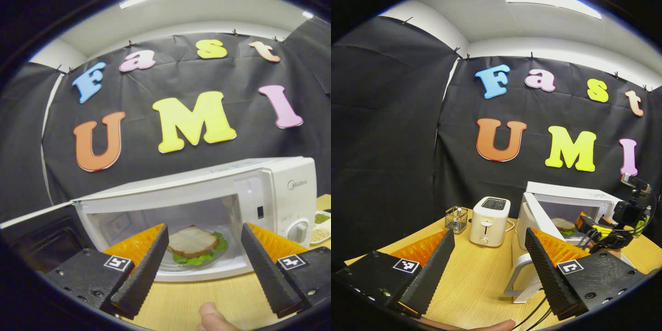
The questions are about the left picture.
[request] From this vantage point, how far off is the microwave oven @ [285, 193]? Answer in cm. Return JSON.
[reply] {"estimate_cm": 15.4}
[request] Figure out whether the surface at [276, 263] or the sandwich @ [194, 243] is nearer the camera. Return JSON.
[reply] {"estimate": "surface at [276, 263]"}
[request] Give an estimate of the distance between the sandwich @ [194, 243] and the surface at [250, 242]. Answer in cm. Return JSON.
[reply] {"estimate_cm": 25.4}
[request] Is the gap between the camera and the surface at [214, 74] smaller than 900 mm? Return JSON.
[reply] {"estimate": true}
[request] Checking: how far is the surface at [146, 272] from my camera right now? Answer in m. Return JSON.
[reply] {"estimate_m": 0.075}
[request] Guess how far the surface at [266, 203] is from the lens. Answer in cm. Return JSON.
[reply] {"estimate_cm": 17.5}
